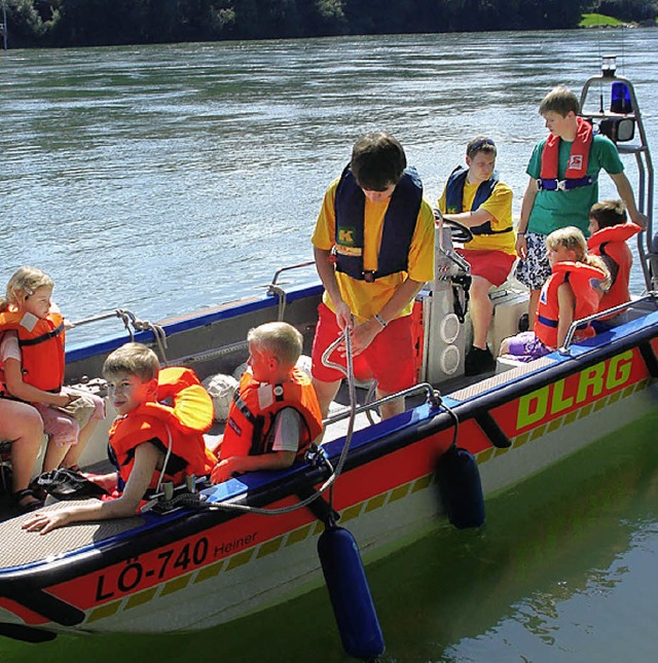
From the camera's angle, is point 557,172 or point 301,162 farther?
point 301,162

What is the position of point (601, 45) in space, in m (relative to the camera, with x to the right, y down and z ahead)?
(9.48, -9.93, 36.16)

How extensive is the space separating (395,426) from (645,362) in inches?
73.5

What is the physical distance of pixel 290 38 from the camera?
167 feet

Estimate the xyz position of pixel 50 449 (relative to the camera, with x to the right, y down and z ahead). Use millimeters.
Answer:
(-1143, 486, 4277)

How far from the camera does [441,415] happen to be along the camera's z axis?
14.2ft

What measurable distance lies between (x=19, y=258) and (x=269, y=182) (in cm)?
446

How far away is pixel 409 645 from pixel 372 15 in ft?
177

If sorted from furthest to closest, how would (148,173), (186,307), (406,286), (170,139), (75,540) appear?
(170,139)
(148,173)
(186,307)
(406,286)
(75,540)

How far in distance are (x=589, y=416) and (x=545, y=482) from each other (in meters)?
0.40

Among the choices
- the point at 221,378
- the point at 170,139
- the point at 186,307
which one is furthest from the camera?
the point at 170,139

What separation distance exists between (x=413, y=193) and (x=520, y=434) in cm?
140

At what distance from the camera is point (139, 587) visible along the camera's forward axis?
11.6 ft

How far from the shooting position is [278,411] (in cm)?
373

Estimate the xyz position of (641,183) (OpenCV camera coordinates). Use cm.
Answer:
(183, -87, 612)

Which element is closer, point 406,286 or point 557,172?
point 406,286

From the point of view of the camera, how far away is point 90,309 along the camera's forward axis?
8.98 metres

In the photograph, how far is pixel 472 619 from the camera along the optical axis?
433 centimetres

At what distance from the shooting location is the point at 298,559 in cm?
408

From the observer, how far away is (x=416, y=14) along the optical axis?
182ft

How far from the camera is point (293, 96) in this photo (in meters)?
23.4

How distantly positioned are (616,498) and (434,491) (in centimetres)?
125

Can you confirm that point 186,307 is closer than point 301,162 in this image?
Yes
